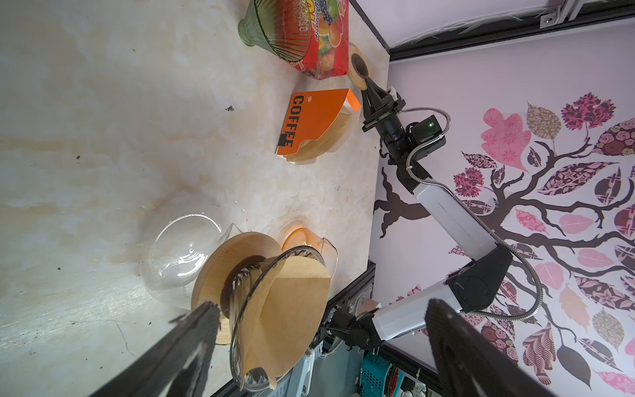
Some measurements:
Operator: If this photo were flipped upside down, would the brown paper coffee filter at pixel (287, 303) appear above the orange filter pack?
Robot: yes
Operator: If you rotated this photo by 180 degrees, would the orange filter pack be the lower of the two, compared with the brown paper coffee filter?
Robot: yes
